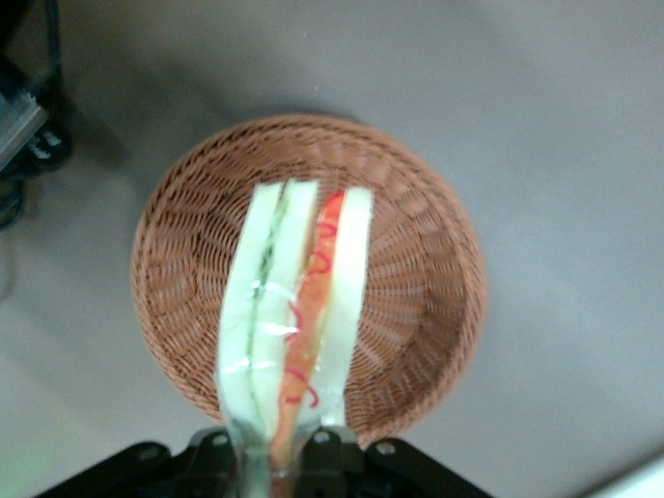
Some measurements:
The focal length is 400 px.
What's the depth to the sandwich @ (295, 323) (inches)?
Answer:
approx. 4.9in
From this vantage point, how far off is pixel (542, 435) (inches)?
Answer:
approx. 15.8in
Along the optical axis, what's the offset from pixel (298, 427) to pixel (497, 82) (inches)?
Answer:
approx. 7.9in
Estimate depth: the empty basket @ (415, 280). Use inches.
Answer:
approx. 14.1in
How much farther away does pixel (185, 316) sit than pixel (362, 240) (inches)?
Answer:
approx. 9.1in
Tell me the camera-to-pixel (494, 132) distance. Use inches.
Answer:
approx. 12.9in
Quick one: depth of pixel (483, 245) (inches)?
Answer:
approx. 14.0in
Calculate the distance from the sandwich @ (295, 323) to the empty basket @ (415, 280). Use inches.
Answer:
approx. 9.7in
